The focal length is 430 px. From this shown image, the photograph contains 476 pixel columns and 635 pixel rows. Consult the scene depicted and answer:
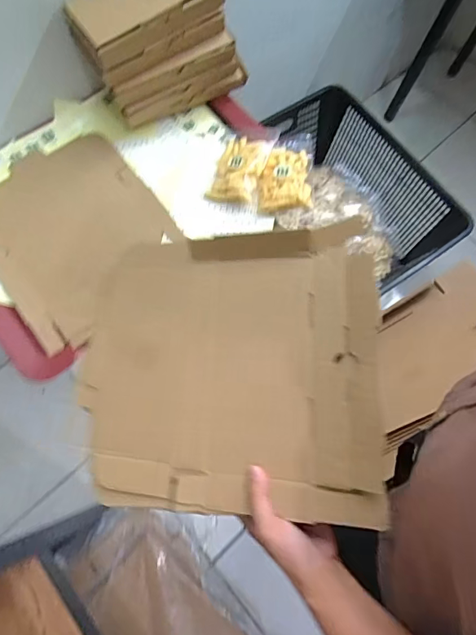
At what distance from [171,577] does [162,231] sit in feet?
2.298

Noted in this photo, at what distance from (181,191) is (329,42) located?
36.97 inches

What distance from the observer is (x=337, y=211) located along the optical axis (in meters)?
1.274

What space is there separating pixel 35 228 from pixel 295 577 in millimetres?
572

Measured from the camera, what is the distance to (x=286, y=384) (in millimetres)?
392

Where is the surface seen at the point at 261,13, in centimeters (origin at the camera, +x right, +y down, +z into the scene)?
(6.1, -79.5, 102.5)

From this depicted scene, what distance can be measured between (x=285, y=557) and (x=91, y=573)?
0.752 metres

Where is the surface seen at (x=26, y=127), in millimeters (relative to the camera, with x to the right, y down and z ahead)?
(-352, -317, 677)

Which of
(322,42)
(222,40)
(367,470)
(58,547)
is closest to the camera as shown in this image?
(367,470)

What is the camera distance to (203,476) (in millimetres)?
410

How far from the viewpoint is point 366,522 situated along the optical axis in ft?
1.184

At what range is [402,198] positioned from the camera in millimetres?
1216

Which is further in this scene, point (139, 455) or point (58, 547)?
point (58, 547)

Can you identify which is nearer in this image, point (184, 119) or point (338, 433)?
point (338, 433)

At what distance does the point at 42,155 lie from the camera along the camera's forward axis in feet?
2.220

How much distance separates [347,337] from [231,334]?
0.109m

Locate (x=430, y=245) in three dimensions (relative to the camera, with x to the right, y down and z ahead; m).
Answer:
(0.549, -0.209, 1.192)

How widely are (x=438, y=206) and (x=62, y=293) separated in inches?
38.87

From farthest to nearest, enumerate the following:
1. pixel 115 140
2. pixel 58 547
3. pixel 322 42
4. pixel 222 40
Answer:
pixel 322 42 > pixel 58 547 > pixel 115 140 > pixel 222 40

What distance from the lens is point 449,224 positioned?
3.741 feet

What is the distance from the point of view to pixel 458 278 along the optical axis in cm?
76.7

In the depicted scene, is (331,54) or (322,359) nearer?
(322,359)

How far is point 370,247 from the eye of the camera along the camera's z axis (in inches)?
49.82
